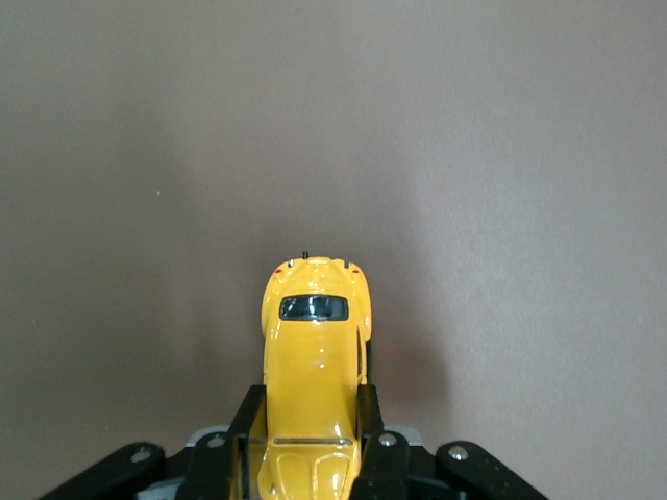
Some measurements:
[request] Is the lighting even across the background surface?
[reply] No, the surface has soft, darker shadows around the middle and left and looks lighter toward the right.
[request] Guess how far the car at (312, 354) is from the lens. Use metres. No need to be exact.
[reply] About 0.15m
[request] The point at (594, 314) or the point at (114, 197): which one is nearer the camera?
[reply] The point at (594, 314)
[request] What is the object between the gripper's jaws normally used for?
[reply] Play or display
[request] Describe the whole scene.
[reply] A black gripper with visible screws holds a small yellow toy car between its jaws. The car has rounded fenders and a dark window. Behind it is a plain grey surface with soft shadows and nothing else on it apart from a few tiny specks.
